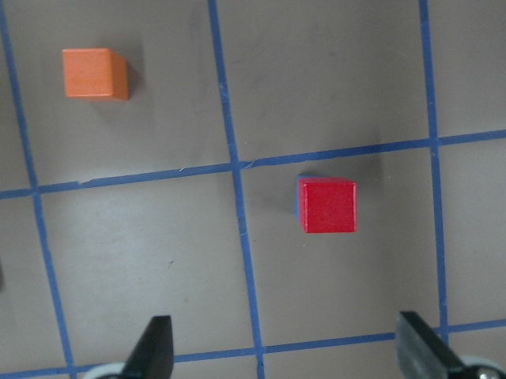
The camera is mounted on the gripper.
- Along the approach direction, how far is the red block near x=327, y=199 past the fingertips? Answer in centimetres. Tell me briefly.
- 19.1 centimeters more.
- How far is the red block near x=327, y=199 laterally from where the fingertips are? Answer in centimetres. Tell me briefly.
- 5.6 centimeters right, more or less.
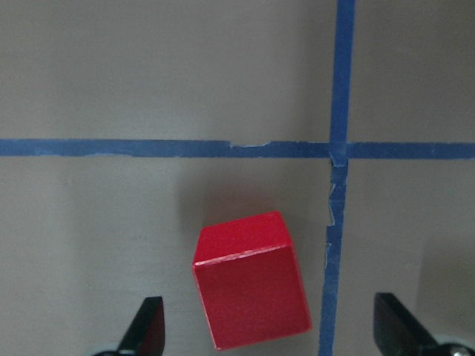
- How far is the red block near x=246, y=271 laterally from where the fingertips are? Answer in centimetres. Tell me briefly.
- 0.9 centimeters left, more or less.
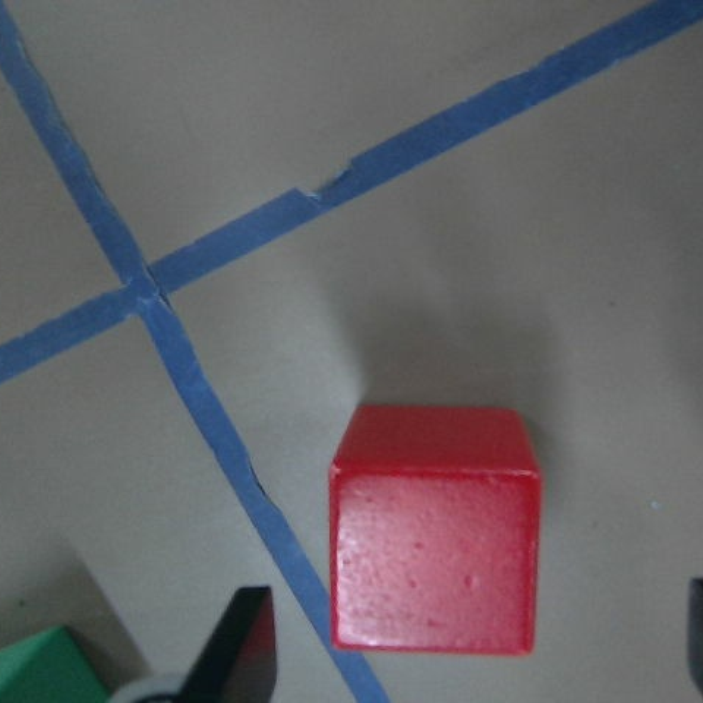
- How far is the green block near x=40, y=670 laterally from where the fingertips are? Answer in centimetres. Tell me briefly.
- 12.9 centimeters left, more or less.
